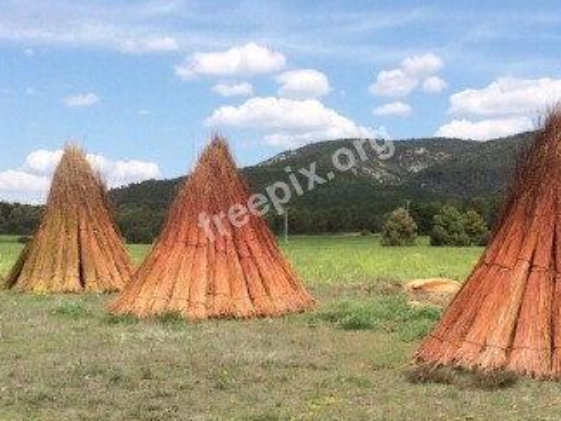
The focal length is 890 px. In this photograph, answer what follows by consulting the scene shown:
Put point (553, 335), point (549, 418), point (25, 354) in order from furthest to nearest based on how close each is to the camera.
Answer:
point (25, 354) > point (553, 335) > point (549, 418)

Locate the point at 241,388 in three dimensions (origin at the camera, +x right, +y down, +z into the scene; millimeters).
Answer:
(-378, 1774, 8848)

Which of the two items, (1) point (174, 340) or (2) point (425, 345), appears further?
(1) point (174, 340)

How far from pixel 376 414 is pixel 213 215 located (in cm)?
785

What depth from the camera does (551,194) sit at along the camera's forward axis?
9.59m

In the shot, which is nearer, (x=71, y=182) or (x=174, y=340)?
(x=174, y=340)

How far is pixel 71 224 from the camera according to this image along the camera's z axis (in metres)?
19.6

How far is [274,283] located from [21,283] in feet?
22.6

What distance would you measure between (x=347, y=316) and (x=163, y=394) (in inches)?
223

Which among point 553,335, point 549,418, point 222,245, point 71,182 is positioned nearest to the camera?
point 549,418

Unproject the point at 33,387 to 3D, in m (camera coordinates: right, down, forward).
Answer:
(-2.41, 1.74, 8.88)

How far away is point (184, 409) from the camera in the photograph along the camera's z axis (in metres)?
7.92

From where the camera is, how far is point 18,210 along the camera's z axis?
179ft

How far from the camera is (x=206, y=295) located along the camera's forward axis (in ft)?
48.1

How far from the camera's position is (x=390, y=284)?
20.8 m

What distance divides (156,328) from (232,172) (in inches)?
131

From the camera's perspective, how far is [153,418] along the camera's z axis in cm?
765

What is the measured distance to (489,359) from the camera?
901 centimetres

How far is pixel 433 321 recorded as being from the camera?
44.0 ft

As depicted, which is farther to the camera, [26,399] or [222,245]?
[222,245]

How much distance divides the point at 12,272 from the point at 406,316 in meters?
9.72

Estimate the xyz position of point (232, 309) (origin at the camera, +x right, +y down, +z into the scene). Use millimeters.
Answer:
(-760, 1618, 14583)

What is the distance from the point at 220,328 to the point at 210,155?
334 cm
